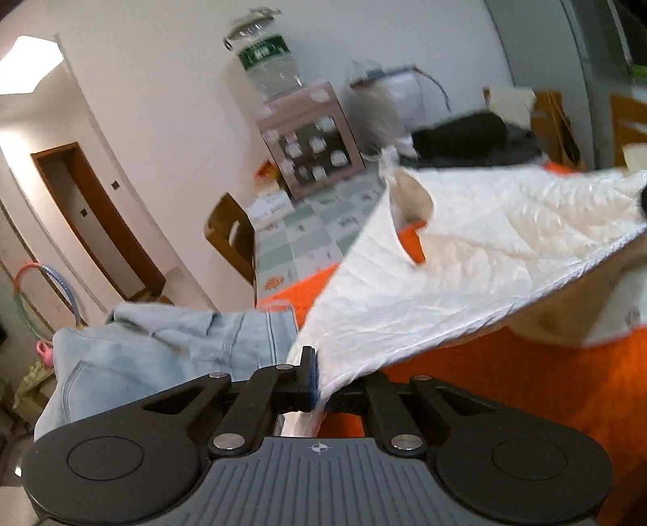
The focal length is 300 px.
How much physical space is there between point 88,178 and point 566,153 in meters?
4.148

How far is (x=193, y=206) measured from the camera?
116.2 cm

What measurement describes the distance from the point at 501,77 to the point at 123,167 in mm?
1812

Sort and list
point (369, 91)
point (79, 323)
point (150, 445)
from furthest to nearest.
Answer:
1. point (79, 323)
2. point (369, 91)
3. point (150, 445)

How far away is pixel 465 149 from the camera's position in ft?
1.787

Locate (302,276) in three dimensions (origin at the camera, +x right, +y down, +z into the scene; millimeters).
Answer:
(-37, -10, 615)

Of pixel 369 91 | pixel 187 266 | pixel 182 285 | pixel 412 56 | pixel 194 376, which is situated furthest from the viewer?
pixel 182 285

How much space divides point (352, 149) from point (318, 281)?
1.899ft

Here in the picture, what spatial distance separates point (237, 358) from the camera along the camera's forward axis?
0.322 m

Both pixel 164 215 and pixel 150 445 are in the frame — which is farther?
pixel 164 215

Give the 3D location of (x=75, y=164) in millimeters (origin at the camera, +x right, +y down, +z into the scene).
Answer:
(-2875, -1376, 2496)

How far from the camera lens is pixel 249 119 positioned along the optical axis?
3.377 ft

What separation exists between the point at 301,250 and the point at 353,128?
643mm

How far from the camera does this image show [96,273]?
2.214 m

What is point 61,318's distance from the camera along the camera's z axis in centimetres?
214.7

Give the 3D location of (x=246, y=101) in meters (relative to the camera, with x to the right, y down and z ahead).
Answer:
(-0.285, -0.691, 0.989)

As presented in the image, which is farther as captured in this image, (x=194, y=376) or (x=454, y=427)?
(x=194, y=376)

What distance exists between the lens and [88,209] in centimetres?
281.9

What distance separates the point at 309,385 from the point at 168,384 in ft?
0.825

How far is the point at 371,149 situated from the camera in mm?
1052

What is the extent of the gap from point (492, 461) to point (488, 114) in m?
0.719

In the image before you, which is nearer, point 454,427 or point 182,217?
point 454,427

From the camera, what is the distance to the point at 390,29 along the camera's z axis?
2.937 feet
